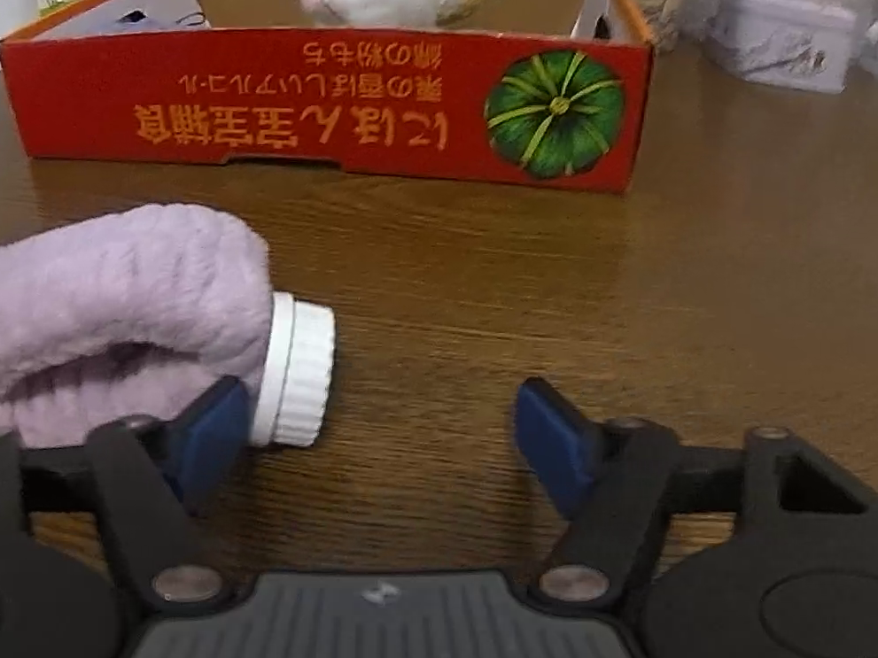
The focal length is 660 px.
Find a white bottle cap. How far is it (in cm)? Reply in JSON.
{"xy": [295, 381], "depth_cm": 16.0}
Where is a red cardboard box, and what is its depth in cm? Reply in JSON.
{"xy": [537, 93], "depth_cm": 26.1}
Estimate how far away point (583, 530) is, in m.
0.066
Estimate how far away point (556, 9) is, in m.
0.446
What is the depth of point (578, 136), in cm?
26.8
